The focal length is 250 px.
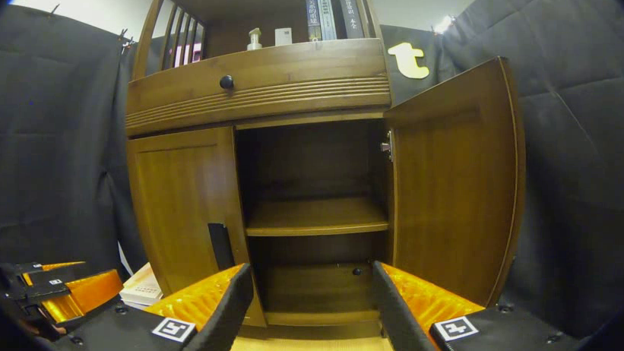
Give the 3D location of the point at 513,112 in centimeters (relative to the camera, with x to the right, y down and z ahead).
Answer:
(13.9, -4.7, 12.0)

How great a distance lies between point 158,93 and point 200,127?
0.146 m

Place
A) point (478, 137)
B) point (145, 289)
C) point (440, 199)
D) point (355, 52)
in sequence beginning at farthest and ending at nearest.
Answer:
point (145, 289)
point (355, 52)
point (440, 199)
point (478, 137)

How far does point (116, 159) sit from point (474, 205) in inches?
58.67

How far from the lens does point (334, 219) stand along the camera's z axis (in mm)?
488

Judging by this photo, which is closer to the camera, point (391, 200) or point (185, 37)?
point (391, 200)

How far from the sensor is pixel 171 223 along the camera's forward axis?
45.5 cm

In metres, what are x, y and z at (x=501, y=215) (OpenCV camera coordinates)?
(0.146, 0.037, 0.145)

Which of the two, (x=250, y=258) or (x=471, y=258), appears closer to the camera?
(x=471, y=258)

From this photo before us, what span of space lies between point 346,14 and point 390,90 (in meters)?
0.323

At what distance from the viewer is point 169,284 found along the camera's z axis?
48.5cm

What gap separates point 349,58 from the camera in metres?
0.387

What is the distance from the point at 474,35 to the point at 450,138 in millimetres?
1114

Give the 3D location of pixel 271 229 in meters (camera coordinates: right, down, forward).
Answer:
(-0.077, 0.119, 0.454)

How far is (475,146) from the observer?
17.3 cm

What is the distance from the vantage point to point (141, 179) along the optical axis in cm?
44.3

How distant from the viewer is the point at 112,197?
3.171 feet

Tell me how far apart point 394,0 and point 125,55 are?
1.734 m

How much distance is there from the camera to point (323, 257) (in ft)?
2.841

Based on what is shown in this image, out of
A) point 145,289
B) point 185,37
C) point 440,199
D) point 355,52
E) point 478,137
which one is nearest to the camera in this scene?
point 478,137

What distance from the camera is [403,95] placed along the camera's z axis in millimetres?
1091

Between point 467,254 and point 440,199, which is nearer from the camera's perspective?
point 467,254

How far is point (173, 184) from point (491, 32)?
1.317m
